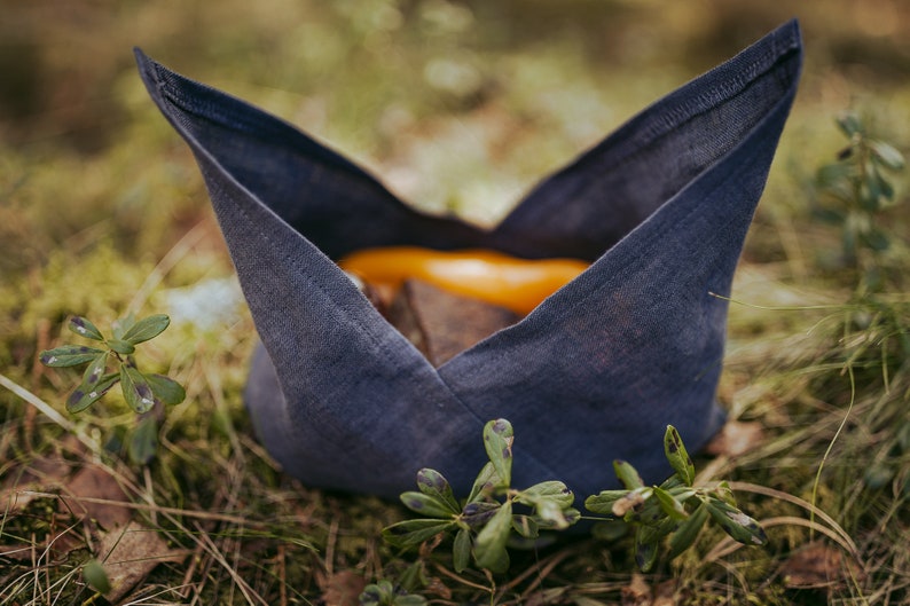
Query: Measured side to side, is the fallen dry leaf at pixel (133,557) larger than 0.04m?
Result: No
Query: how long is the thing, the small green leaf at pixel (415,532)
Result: 0.021m
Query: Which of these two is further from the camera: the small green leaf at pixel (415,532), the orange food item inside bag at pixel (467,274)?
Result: The orange food item inside bag
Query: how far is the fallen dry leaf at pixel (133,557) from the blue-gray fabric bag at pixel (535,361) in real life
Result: 0.141m
